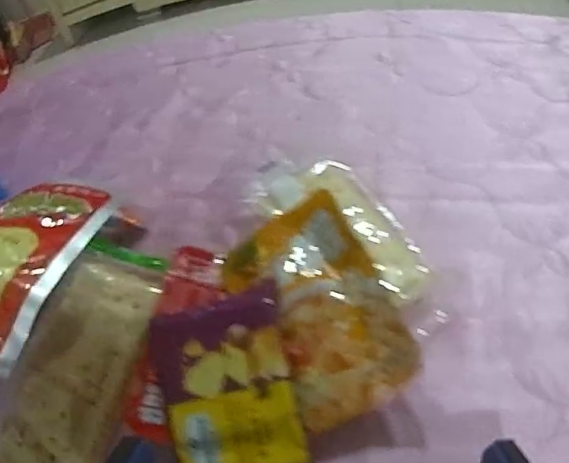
(1) Estimate depth: the pink quilted cover at (545, 196). Answer in cm. Format: JSON
Solution: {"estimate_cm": 20.3}
(2) Camera distance of the point at (43, 25) (cm)? Format: JSON
Solution: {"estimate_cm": 172.7}
(3) From the camera's point of view, which is nearer: the point at (537, 353) or the point at (567, 458)? Format: JSON
Solution: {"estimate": "point at (567, 458)"}
